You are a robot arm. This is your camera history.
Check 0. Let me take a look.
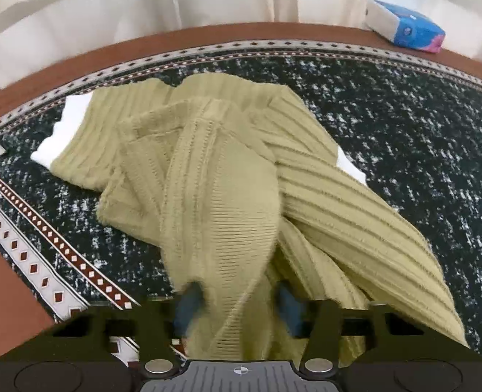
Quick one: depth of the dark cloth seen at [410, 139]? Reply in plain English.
23 cm or so.
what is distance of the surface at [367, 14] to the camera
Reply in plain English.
It's about 34 cm away.
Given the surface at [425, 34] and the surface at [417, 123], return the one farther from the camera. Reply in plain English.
Probably the surface at [425, 34].
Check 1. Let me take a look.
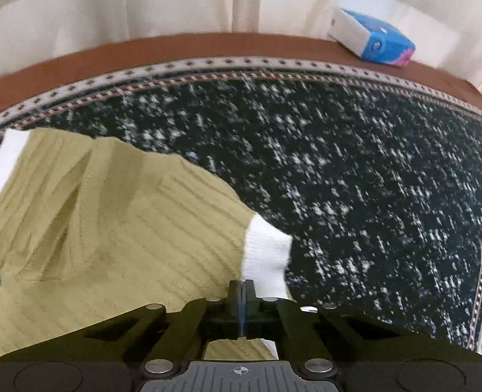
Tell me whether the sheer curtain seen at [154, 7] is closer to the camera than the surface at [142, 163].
No
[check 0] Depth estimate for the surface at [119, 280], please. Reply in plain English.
Around 17 cm.
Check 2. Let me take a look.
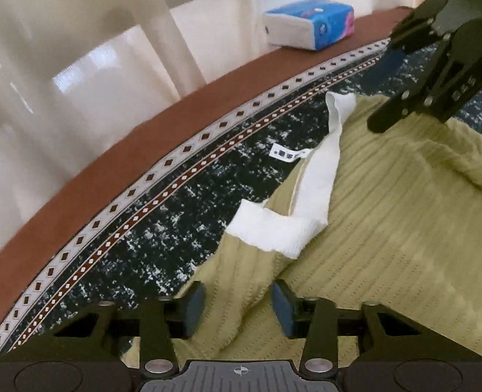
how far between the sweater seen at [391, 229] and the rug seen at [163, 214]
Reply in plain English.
That's roughly 17 cm.
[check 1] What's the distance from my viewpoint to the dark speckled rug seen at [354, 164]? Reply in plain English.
It's 23 cm away.
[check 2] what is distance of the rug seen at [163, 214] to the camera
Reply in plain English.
Its depth is about 21 cm.
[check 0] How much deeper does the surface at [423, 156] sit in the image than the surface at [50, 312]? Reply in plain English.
I'd say 7 cm.
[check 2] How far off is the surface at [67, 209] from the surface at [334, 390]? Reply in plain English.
About 28 cm, straight-line.
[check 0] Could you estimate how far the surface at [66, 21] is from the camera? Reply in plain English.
29 cm.
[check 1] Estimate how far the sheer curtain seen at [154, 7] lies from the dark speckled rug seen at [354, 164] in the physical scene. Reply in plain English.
About 31 cm, straight-line.
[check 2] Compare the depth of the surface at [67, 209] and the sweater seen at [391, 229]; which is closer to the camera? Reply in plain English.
Going with the sweater seen at [391, 229].
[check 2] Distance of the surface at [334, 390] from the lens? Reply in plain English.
Maybe 5 cm.
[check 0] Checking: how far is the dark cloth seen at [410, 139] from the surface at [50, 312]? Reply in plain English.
Roughly 35 cm in a straight line.
